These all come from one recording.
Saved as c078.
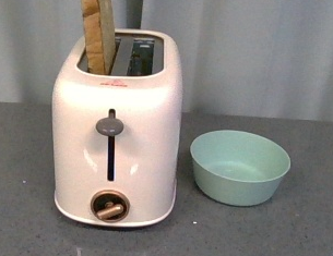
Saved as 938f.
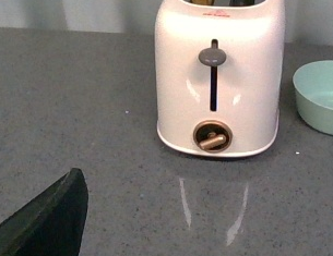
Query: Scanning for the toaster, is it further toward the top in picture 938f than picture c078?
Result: yes
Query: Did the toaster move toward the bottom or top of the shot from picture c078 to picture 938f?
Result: top
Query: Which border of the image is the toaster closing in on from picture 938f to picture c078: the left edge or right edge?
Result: left edge
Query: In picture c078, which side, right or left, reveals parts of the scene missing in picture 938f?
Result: right
